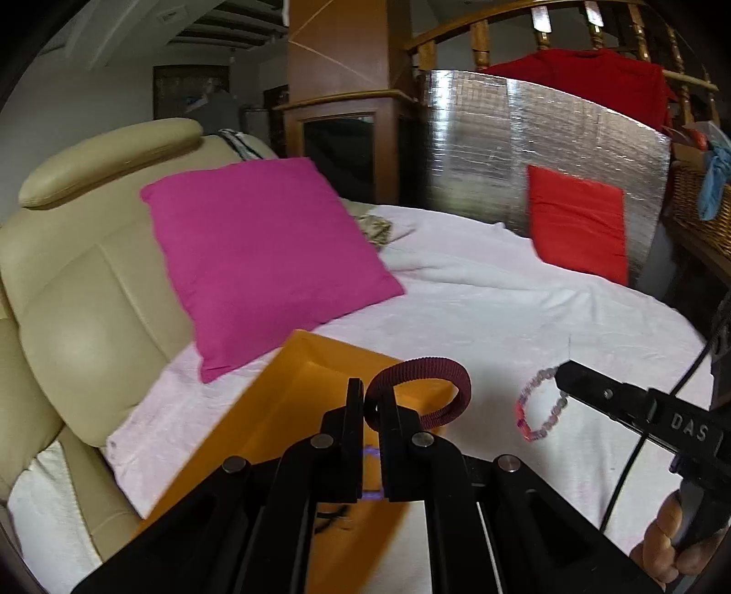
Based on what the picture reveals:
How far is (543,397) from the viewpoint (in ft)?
1.036

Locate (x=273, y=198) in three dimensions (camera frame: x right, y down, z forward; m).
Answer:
(-0.158, -0.200, 0.436)

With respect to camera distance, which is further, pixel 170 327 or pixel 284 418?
pixel 170 327

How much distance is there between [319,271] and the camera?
0.442 metres

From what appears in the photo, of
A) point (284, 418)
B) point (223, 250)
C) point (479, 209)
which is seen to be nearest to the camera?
point (284, 418)

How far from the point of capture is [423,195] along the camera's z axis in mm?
1041

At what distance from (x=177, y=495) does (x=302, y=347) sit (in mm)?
242

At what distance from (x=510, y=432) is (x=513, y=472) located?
0.274 m

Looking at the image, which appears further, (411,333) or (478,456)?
(411,333)

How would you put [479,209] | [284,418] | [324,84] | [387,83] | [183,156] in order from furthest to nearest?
[479,209] → [324,84] → [387,83] → [183,156] → [284,418]

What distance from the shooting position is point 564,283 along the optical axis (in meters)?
0.565

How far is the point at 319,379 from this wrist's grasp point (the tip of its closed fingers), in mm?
238

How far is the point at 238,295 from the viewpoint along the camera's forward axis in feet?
1.193

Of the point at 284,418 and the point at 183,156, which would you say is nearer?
the point at 284,418

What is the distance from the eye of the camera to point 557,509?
43 millimetres

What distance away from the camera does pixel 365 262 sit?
0.507m

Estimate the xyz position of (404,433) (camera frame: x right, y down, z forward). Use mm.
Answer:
(13, 38, 84)

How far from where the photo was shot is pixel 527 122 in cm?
69.6

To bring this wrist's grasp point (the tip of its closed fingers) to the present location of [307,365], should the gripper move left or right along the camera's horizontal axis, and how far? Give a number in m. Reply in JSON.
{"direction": "left", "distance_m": 0.078}

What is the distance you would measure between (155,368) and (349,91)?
925 mm

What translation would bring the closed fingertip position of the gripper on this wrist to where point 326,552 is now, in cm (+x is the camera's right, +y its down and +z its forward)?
(-3.6, 18.6, 5.9)

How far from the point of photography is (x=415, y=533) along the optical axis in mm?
202

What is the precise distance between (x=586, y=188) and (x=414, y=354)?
91.9cm

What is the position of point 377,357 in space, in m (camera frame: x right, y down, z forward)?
(0.014, 0.047, 0.302)

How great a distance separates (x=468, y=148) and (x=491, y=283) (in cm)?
62.4

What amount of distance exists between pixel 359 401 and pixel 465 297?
482 mm

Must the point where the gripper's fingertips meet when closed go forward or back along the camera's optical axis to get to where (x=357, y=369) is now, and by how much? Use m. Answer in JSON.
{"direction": "forward", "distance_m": 0.206}
